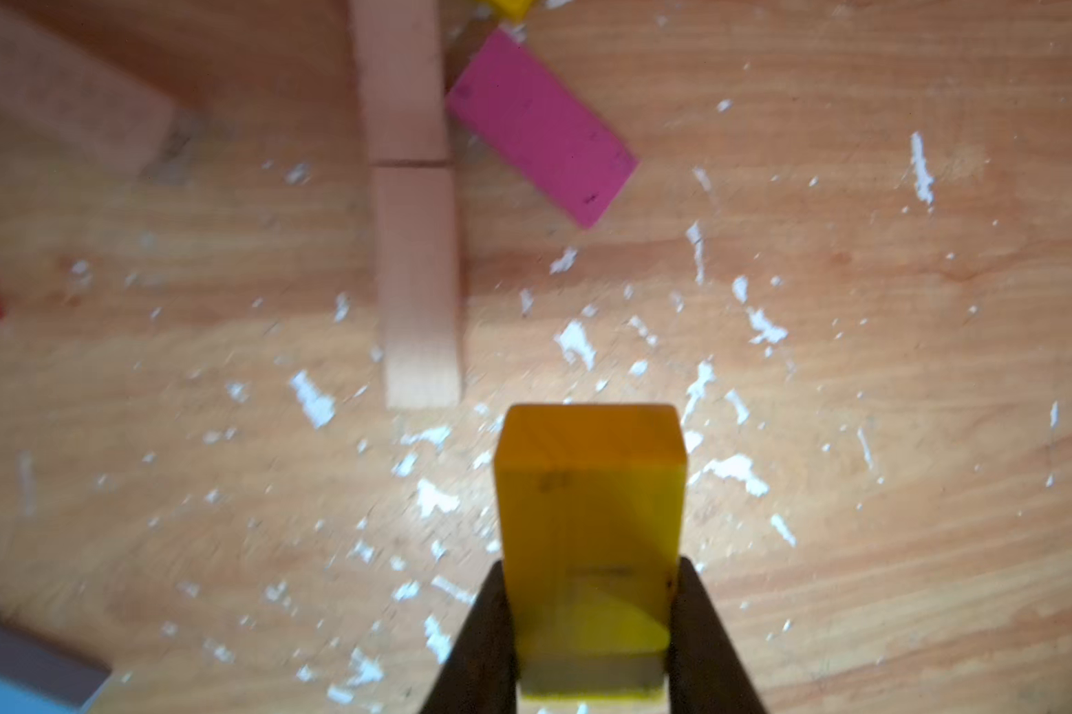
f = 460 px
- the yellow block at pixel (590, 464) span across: 2.9cm
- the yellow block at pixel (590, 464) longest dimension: 5.4cm
